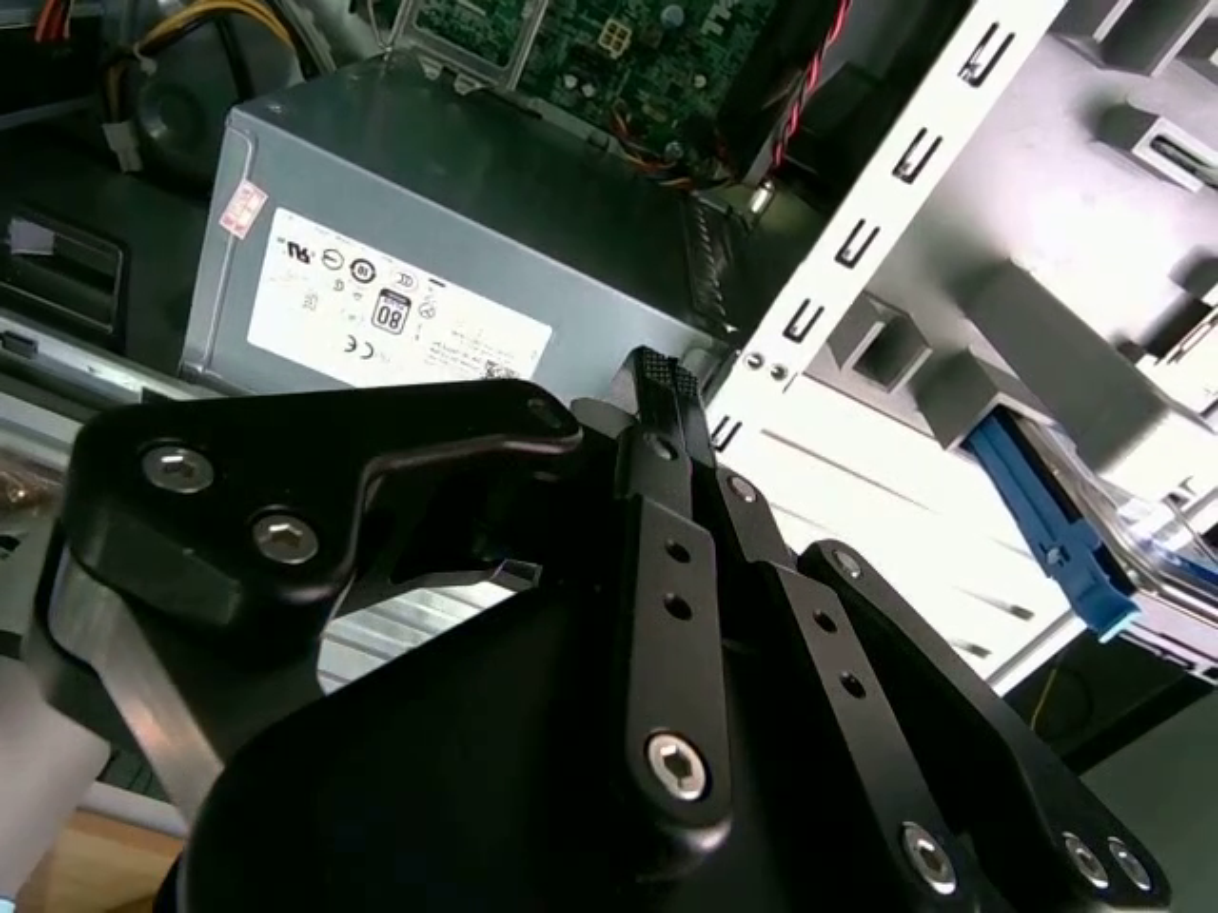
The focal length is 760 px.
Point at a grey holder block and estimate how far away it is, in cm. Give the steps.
Position in the image: (878, 343)
Endpoints: (858, 373), (904, 314)
Apparent size = √((904 - 858)² + (373 - 314)²) = 75 px
True size ≈ 3.6 cm
Distance from the camera = focal length × true size / apparent size = 760 × 3.6 / 75 = 36.5 cm
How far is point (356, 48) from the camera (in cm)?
30.4
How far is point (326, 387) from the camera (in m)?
0.221
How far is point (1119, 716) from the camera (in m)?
1.728
